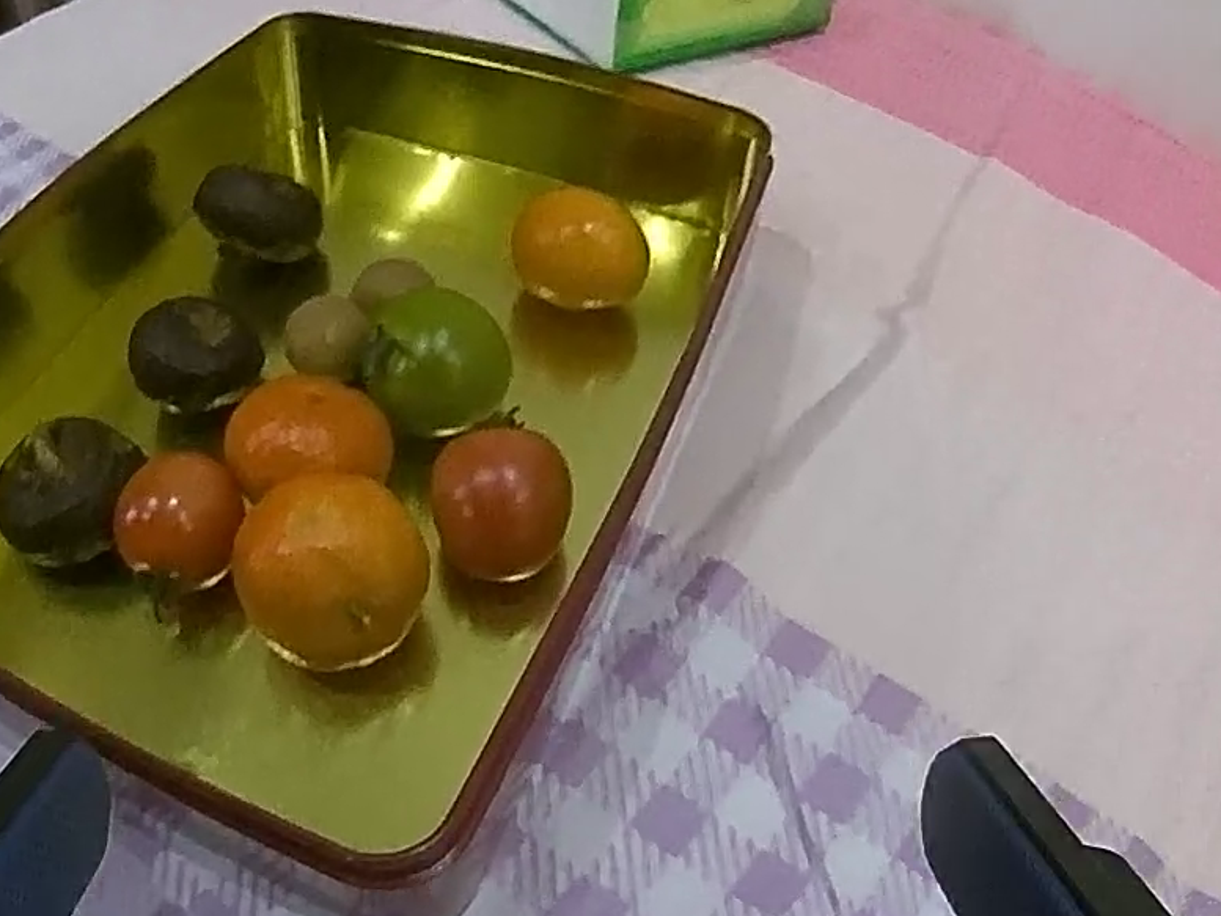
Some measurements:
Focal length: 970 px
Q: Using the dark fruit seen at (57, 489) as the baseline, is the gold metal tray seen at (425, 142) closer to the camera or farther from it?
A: farther
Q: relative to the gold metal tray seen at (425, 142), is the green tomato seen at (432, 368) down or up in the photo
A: down
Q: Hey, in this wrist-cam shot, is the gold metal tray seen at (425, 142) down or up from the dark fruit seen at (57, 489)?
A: up
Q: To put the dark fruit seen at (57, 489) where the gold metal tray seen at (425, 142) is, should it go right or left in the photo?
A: right
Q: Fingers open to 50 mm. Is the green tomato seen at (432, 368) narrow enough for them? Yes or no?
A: yes
